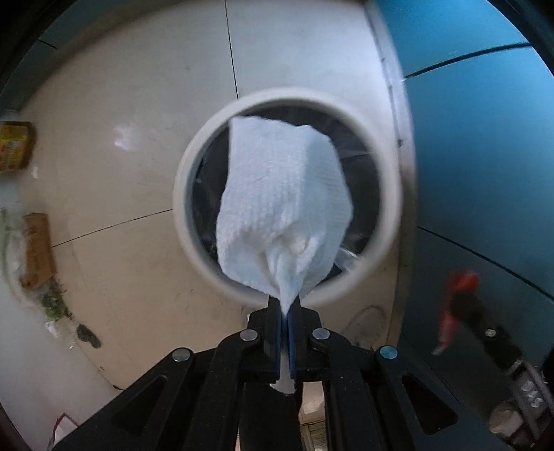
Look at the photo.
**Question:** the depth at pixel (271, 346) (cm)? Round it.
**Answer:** 8 cm

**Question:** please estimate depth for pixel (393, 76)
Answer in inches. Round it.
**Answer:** 15 in

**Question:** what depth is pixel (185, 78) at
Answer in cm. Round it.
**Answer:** 34 cm

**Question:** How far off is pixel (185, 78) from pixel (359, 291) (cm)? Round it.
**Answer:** 68 cm

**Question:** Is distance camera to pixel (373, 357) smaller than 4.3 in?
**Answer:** Yep

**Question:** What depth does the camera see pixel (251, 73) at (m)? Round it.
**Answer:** 0.35 m

